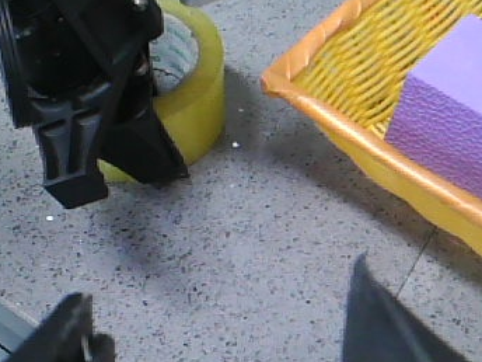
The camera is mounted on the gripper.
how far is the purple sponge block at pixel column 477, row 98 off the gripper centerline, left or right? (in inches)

4.7 inches to the right.

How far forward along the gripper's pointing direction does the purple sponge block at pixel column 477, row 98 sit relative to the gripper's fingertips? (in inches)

8.4 inches.

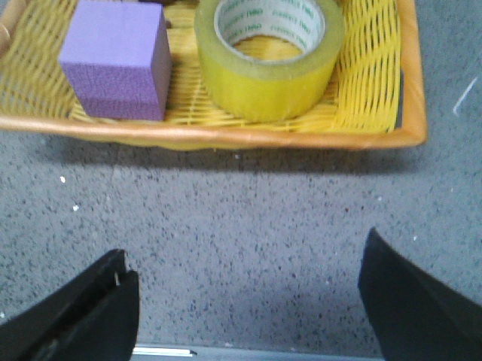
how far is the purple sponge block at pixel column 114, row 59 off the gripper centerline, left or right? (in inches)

3.4 inches to the left.

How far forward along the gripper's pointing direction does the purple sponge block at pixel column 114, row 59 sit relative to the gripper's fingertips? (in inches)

6.3 inches.

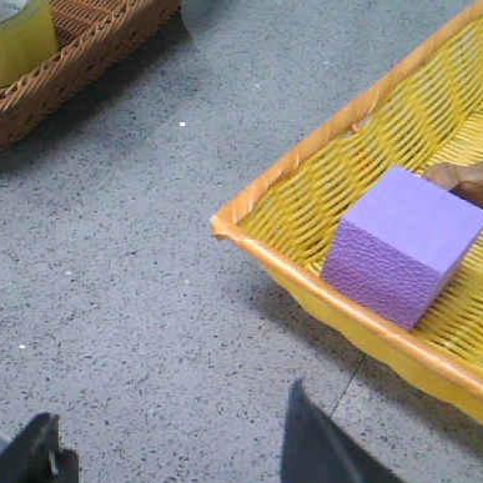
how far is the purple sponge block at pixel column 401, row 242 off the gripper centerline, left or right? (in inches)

4.7 inches to the right.

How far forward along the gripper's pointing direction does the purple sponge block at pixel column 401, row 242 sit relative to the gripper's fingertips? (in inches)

8.3 inches.

